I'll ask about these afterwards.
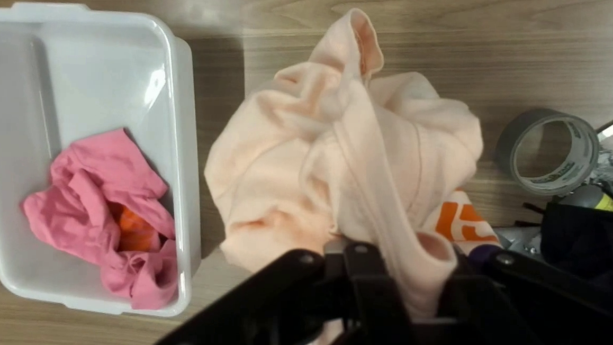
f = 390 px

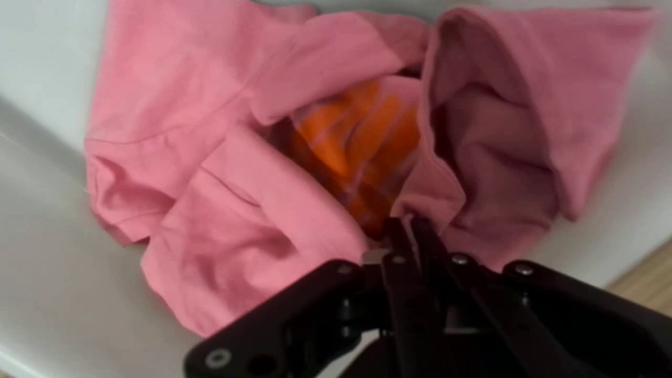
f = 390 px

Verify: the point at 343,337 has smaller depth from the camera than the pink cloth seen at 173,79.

Yes.

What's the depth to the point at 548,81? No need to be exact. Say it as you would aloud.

Fifteen centimetres.

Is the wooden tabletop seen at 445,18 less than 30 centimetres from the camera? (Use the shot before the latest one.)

No.

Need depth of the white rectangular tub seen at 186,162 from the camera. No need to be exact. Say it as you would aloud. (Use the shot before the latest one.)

Forty-six centimetres.

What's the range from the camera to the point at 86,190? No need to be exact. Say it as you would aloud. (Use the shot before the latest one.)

Fifty-four centimetres.

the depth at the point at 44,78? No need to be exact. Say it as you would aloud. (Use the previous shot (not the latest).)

Fifty-three centimetres.

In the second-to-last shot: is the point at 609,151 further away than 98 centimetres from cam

No.

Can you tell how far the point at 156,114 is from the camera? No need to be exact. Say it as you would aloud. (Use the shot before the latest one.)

Fifty-two centimetres.

